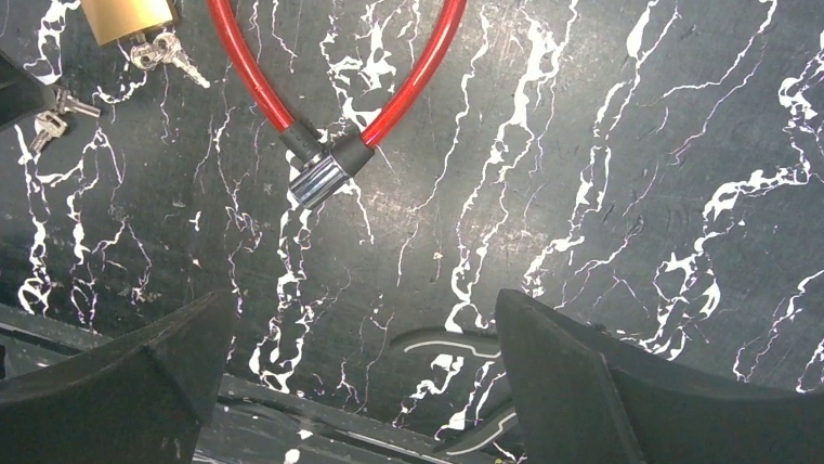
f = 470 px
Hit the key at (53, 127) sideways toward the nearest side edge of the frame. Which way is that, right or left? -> Left
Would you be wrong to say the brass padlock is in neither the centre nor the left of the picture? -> Yes
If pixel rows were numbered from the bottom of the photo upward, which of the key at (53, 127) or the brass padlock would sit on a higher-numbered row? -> The brass padlock
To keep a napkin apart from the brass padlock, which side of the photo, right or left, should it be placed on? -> Right
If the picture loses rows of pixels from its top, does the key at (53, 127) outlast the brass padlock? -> Yes
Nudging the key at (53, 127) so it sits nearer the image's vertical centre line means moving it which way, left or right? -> Right
